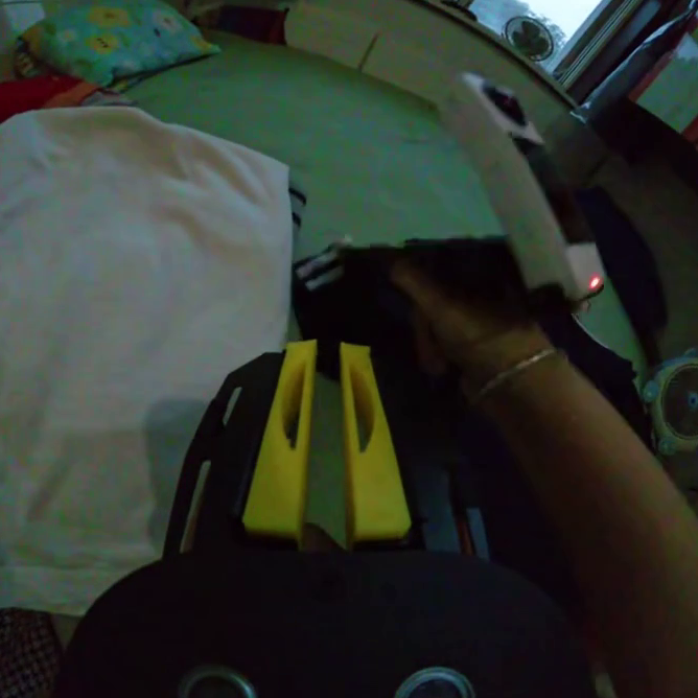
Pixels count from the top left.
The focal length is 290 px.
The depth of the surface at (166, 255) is 19.8 centimetres.
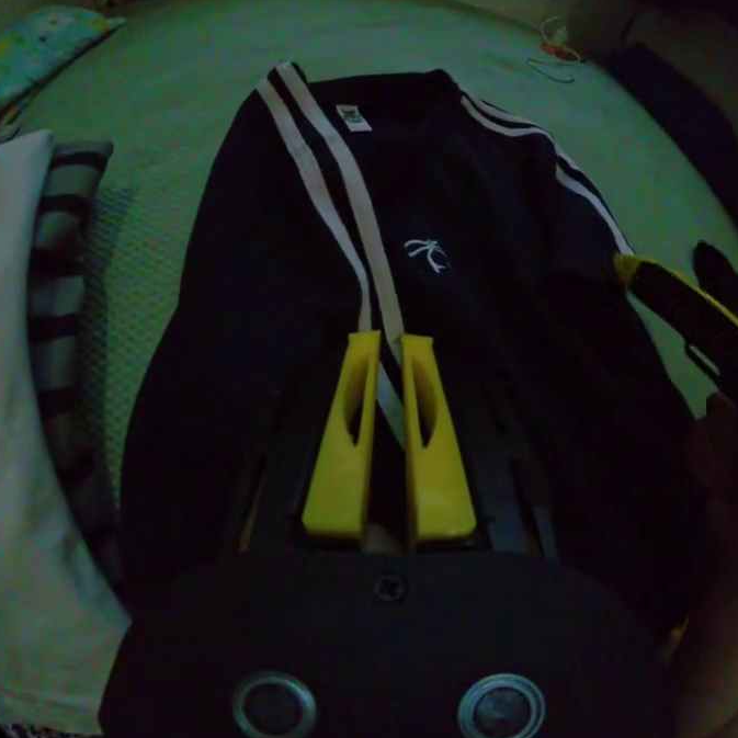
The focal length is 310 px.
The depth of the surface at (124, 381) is 18.7 centimetres.
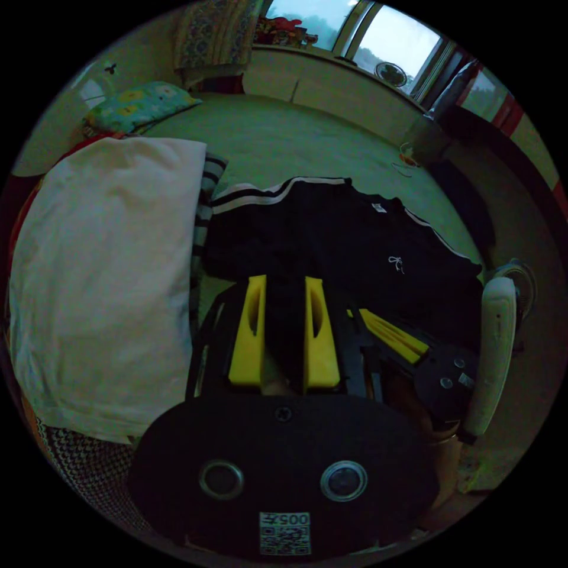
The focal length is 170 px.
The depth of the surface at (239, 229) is 25.4 centimetres.
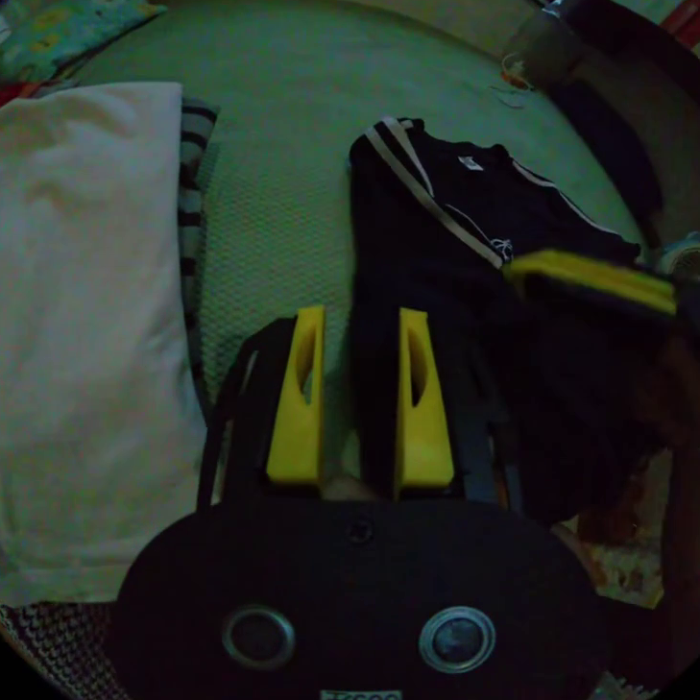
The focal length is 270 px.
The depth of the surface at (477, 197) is 34.0 centimetres.
